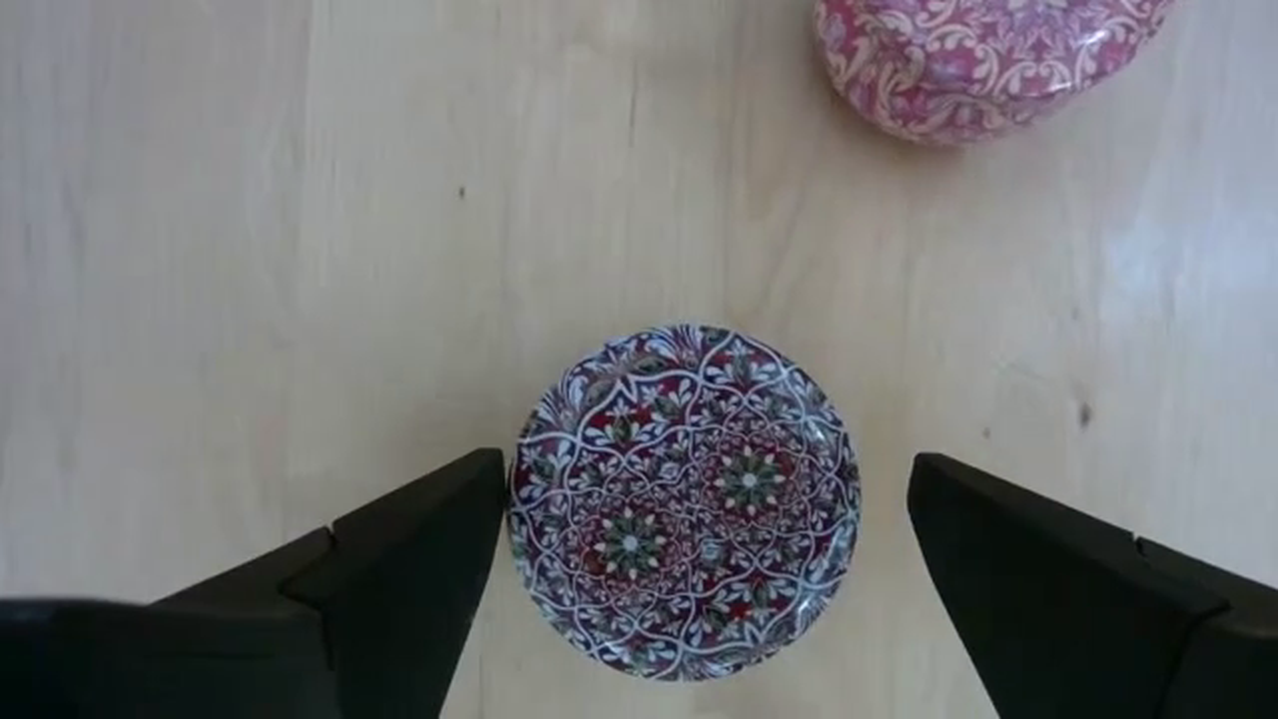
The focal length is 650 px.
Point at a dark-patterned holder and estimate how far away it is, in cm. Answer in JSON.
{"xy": [683, 506], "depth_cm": 10.6}
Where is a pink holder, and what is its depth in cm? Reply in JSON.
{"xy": [979, 62], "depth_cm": 11.5}
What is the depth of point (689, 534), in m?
0.106
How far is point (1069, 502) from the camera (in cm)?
15.3
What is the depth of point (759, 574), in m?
0.107
